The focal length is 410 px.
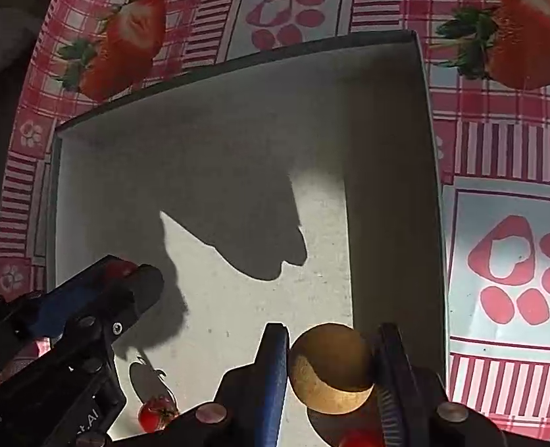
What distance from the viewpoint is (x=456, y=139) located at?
16.1 centimetres

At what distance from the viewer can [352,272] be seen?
17.0 centimetres

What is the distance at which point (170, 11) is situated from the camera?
24.9 centimetres

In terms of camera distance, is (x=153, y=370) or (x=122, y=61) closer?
(x=153, y=370)

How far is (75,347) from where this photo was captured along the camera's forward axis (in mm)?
125

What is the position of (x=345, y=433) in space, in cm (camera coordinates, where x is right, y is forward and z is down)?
(2.9, 16.3, 9.4)

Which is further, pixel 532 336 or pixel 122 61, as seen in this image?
pixel 122 61

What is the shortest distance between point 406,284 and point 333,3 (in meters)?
0.151

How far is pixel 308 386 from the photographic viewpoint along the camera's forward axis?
0.112 m

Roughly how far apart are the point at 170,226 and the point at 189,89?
73 millimetres

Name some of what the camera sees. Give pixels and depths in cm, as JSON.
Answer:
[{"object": "dull tan fruit", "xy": [329, 366], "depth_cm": 11.0}]

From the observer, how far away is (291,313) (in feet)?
0.590

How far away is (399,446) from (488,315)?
0.099 meters

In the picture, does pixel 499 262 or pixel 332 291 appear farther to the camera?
pixel 332 291

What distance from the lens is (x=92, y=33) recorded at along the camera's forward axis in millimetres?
255

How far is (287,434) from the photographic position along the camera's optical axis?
17.5 centimetres

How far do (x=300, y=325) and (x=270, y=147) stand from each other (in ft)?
0.277

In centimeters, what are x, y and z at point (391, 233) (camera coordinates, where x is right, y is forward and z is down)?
(4.8, 16.5, 0.4)
